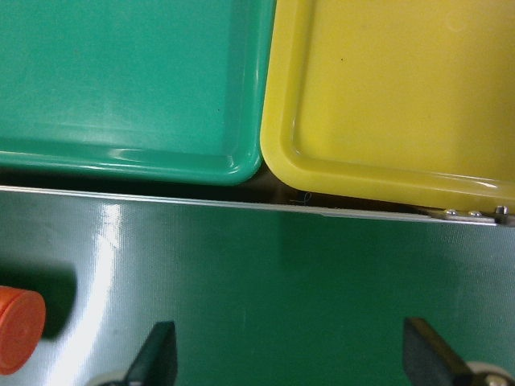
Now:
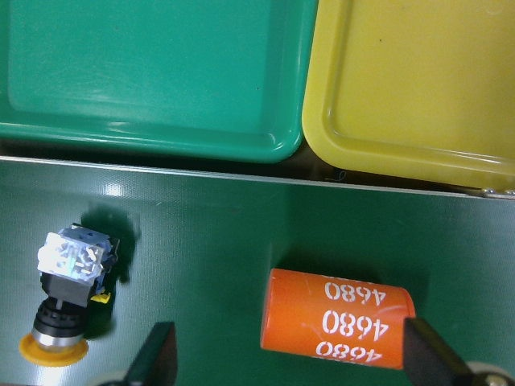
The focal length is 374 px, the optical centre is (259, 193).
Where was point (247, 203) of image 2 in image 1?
[198, 227]
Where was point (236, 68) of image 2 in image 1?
[197, 90]
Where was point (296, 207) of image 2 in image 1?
[249, 231]
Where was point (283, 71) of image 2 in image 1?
[244, 92]
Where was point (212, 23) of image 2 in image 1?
[173, 46]
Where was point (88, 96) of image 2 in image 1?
[49, 119]
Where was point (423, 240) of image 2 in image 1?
[381, 264]
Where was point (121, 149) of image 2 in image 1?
[80, 173]
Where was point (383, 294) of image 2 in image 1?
moved
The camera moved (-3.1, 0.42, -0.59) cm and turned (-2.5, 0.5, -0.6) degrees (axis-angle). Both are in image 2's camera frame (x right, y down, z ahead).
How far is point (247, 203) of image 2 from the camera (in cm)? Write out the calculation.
In image 1: (198, 227)
Lens distortion: small
Corrected for the turn = (198, 227) rotated by (2.5, -0.5, 0.6) degrees = (195, 210)
Disparity in x = 195 − 247 = -52 px
Pixels from centre = 195 − 259 = -64 px
Depth = (focal length × move right − pixels from centre × move ahead) / disparity = (374 × (-3.1) − (-64) × (-0.59)) / (-52) = (-1159.4 − 37.76) / (-52) = -1197.16 / (-52) = 23.0 cm
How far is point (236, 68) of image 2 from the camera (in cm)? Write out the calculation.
In image 1: (197, 90)
Lens distortion: small
Corrected for the turn = (197, 90) rotated by (2.5, -0.5, 0.6) degrees = (194, 71)
Disparity in x = 194 − 236 = -42 px
Pixels from centre = 194 − 259 = -65 px
Depth = (focal length × move right − pixels from centre × move ahead) / disparity = (374 × (-3.1) − (-65) × (-0.59)) / (-42) = (-1159.4 − 38.35) / (-42) = -1197.75 / (-42) = 28.5 cm
